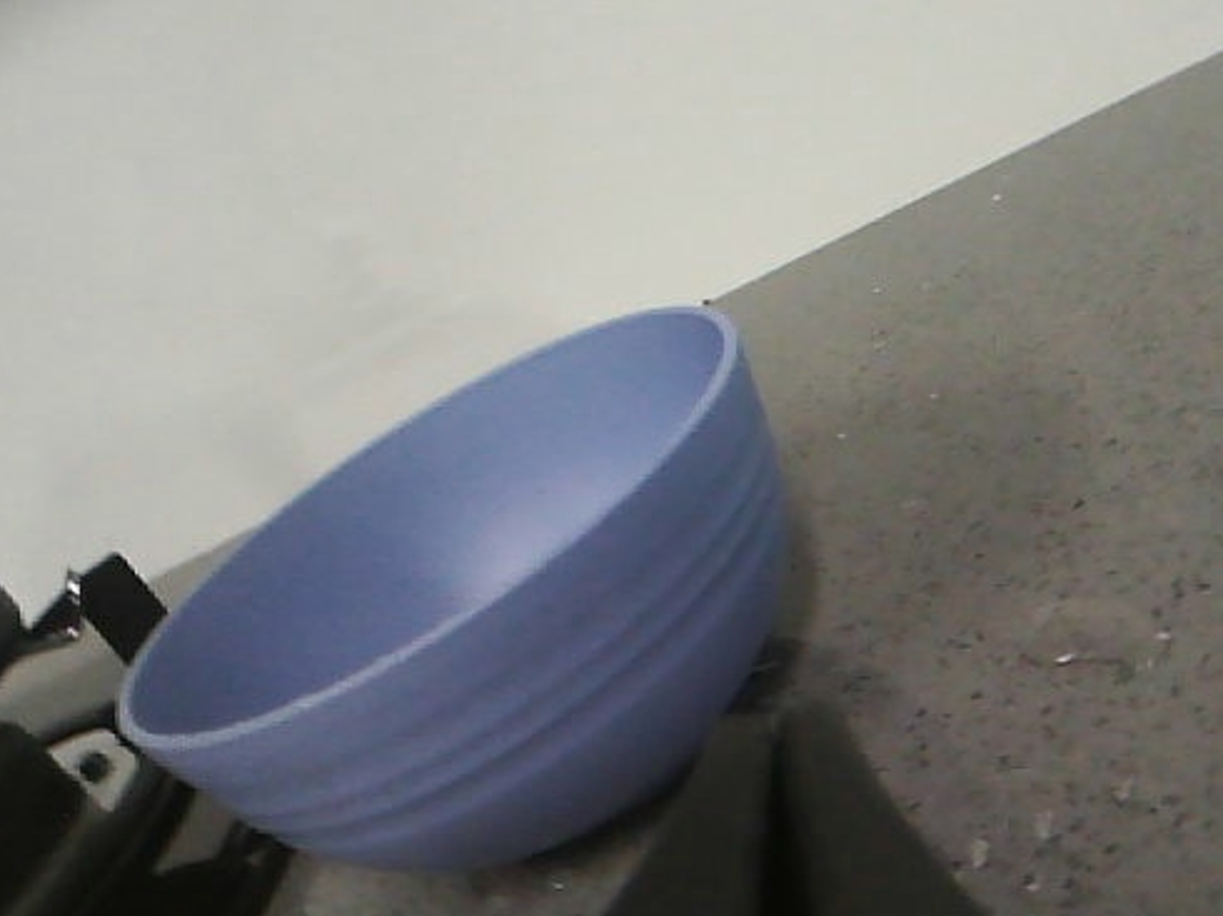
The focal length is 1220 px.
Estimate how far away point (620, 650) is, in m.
0.215
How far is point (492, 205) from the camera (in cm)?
56.4
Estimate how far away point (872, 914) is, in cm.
7.8
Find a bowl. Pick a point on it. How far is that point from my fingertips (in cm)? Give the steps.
Where the fingertips would meet: pixel (787, 800), depth ≈ 11.7 cm
Bowl: pixel (475, 630), depth ≈ 19.9 cm
Ahead = object depth - fingertip depth = 19.9 - 11.7 = 8.2 cm
Right of the fingertips ≈ -5.0 cm
Down from the fingertips ≈ -0.6 cm
Distance = √(ahead² + right² + down²) = √(8.2² + (-5.0)² + (-0.6)²) = 9.6 cm
